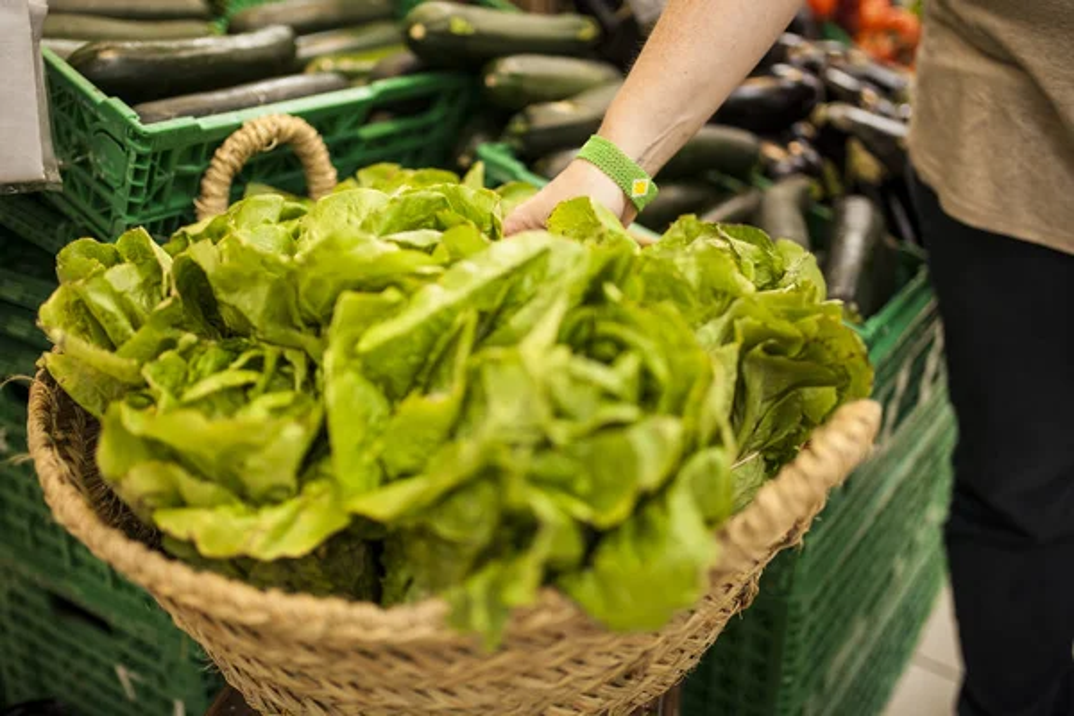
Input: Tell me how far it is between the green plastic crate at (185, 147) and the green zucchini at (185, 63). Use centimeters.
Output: 16.7
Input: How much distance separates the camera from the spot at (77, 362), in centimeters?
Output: 105.1
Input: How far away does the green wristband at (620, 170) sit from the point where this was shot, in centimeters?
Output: 120.5
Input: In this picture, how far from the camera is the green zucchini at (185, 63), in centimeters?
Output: 148.1
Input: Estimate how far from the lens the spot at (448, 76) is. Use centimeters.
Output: 171.1
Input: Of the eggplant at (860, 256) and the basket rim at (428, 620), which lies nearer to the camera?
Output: basket rim
